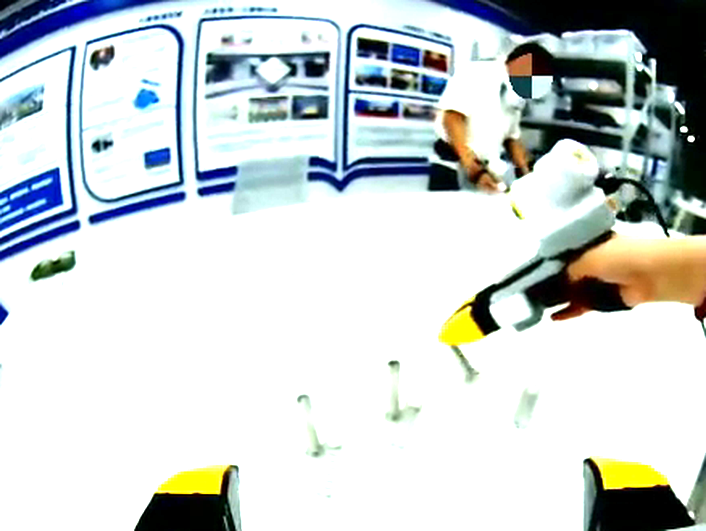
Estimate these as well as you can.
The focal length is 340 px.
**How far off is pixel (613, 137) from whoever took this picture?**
roughly 1726mm

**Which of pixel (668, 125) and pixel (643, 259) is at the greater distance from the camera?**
pixel (668, 125)

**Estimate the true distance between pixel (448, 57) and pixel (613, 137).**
roughly 1497mm

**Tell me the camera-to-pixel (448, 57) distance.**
roughly 2460mm

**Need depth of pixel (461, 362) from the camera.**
roughly 301mm

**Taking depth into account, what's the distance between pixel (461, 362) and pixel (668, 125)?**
roughly 3719mm

